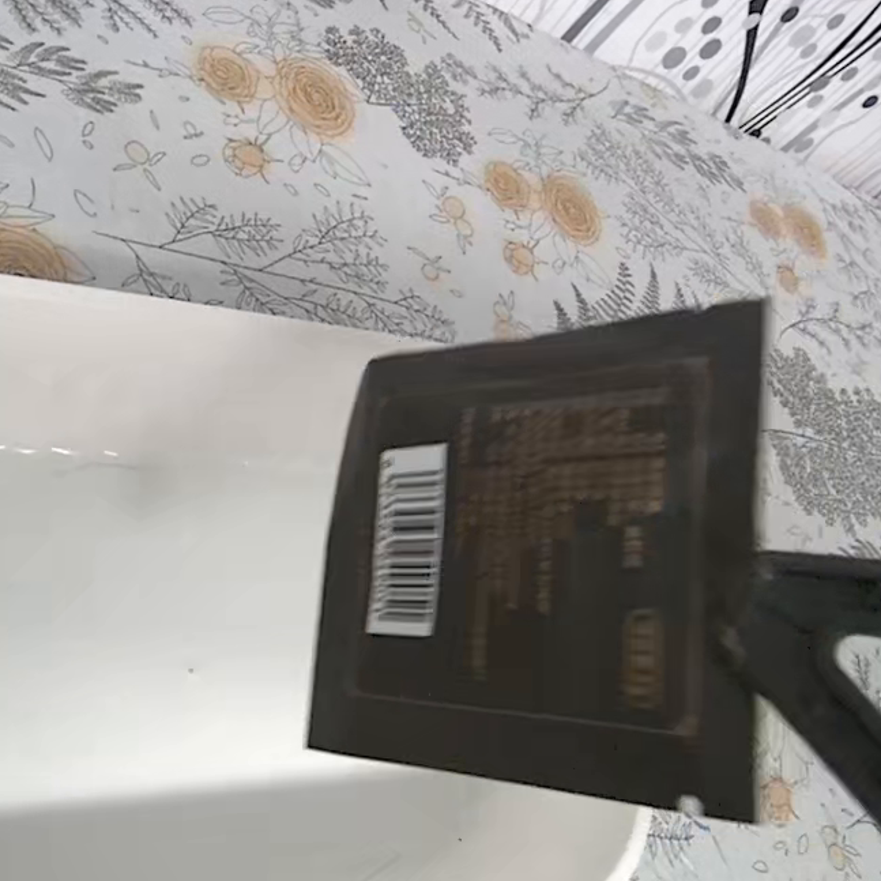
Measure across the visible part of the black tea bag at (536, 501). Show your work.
True span ≈ 7.5 cm
Edges: (532, 785), (539, 338)
Span in the image = √((539 - 532)² + (785 - 338)²) = 447 px
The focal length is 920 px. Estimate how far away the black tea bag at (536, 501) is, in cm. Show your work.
Depth = focal length · true span / span in the image = 920 · 7.5 / 447 = 15.4 cm
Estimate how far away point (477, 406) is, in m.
0.176
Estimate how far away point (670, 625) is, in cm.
14.6
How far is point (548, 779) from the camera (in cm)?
15.1
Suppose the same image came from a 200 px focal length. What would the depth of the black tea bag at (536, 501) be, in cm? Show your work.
Depth = focal length · true span / span in the image = 200 · 7.5 / 447 = 3.4 cm
